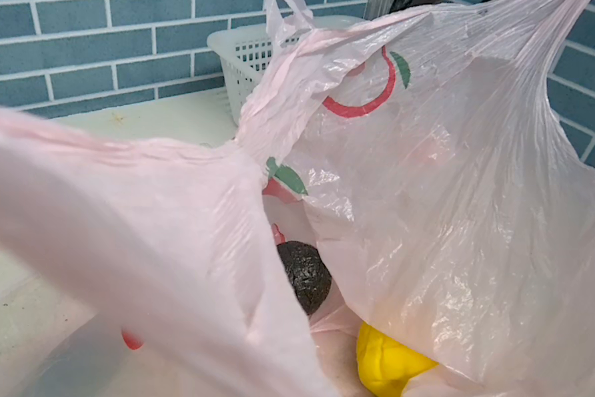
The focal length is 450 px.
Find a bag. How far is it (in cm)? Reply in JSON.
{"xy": [474, 203], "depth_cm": 26.0}
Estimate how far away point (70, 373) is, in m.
0.34
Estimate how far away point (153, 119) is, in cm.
64.1
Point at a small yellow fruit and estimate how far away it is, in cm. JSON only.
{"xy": [389, 362], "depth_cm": 30.5}
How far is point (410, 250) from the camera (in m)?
0.28
